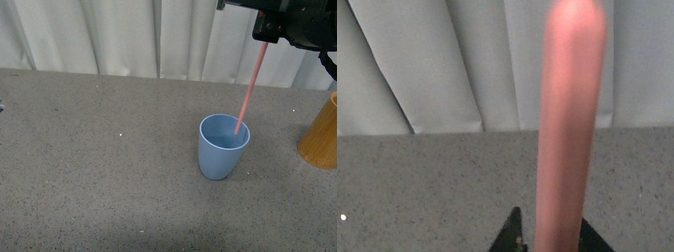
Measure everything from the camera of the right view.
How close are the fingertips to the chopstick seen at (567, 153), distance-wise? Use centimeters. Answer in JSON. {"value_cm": 3.8}
